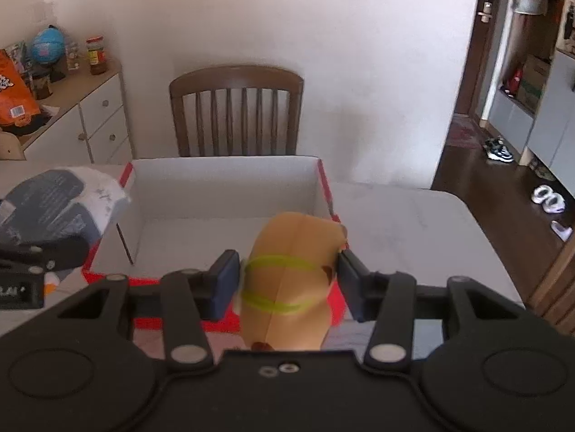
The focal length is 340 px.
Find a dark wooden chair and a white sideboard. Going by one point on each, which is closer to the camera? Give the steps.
Dark wooden chair: at (237, 77), depth ~ 109.3 cm
White sideboard: at (89, 122), depth ~ 94.5 cm
Compare the depths: 94.5 < 109.3
Closer to the camera: white sideboard
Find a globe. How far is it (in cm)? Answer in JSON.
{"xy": [47, 45], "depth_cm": 91.7}
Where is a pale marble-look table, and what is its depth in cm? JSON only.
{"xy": [406, 217], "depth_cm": 54.8}
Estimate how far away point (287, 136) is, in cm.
122.0
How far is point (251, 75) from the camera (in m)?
1.097
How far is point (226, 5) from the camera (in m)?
1.012
